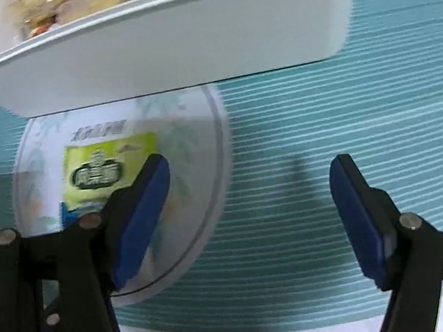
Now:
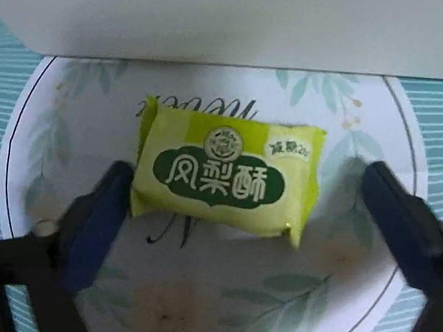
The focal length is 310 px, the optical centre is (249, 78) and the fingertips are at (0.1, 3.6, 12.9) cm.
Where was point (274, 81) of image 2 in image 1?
[135, 106]
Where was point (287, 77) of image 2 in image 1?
[143, 101]
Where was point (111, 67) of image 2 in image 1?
[61, 117]
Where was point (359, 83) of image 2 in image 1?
[184, 93]
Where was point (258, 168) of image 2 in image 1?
[112, 165]
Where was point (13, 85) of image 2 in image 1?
[15, 140]
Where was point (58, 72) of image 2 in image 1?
[36, 126]
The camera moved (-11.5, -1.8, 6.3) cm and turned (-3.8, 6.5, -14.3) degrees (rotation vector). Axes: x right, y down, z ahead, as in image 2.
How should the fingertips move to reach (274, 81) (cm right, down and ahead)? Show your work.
Match in image 1: (135, 106)
Lens distortion: small
Without the rotation = (135, 106) rotated by (3.8, -6.5, 14.3) degrees = (93, 51)
Parallax in x = 93 − 274 = -181 px
Pixels from centre = 93 − 249 = -156 px
Depth = (focal length × move right − pixels from centre × move ahead) / parallax = (310 × (-11.5) − (-156) × 6.3) / (-181) = (-3565 − (-982.8)) / (-181) = -2582.2 / (-181) = 14.3 cm
Right of the camera = (x − centre x) × depth / focal length = (274 − 249) × 14.3 / 310 = 1.2 cm
Down from the camera = (y − centre y) × depth / focal length = (81 − 78) × 14.3 / 310 = 0.1 cm
From the fingertips = (right, down, depth) − fingertips = (1.2, 0.1, 14.3) − (0.1, 3.6, 12.9) = (1.1, -3.5, 1.4) cm
Would closing now pinch that exact spot? no
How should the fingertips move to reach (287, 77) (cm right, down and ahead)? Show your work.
Match in image 1: (143, 101)
Lens distortion: small
Without the rotation = (143, 101) rotated by (3.8, -6.5, 14.3) degrees = (102, 49)
Parallax in x = 102 − 287 = -185 px
Pixels from centre = 102 − 249 = -147 px
Depth = (focal length × move right − pixels from centre × move ahead) / parallax = (310 × (-11.5) − (-147) × 6.3) / (-185) = (-3565 − (-926.1)) / (-185) = -2638.9 / (-185) = 14.3 cm
Right of the camera = (x − centre x) × depth / focal length = (287 − 249) × 14.3 / 310 = 1.8 cm
Down from the camera = (y − centre y) × depth / focal length = (77 − 78) × 14.3 / 310 = 0.0 cm
From the fingertips = (right, down, depth) − fingertips = (1.8, 0.0, 14.3) − (0.1, 3.6, 12.9) = (1.7, -3.6, 1.4) cm
Would closing now pinch that exact spot? no
